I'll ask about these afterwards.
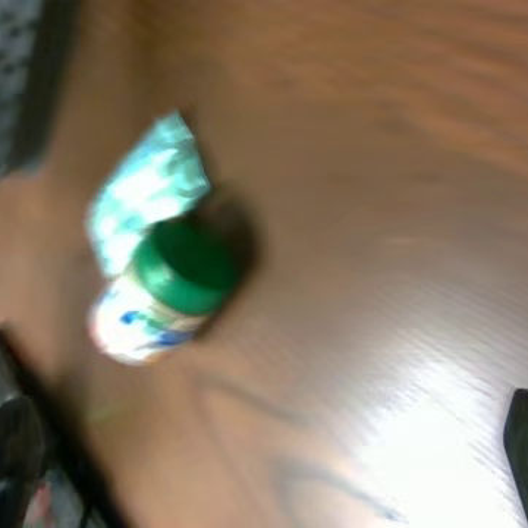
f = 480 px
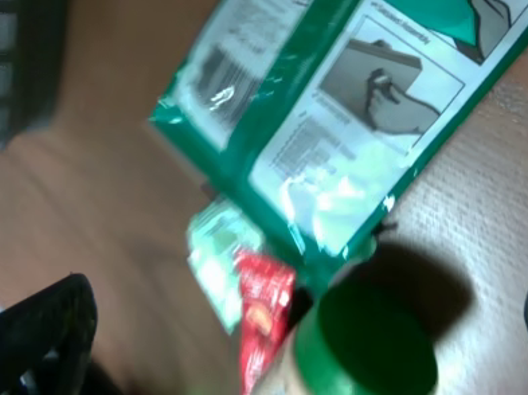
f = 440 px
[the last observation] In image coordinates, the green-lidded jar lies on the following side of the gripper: right.
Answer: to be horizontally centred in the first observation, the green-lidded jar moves right.
